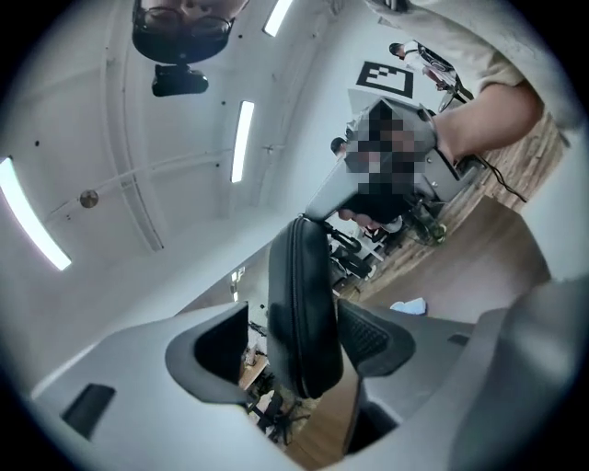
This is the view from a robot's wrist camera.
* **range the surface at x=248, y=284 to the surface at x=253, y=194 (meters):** 3.79
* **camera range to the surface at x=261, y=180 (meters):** 3.13
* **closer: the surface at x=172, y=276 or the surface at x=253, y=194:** surface at x=172, y=276
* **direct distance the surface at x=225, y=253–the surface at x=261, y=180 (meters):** 1.84
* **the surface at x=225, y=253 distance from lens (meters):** 2.53
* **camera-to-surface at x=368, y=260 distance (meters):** 3.18
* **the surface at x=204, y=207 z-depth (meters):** 2.60
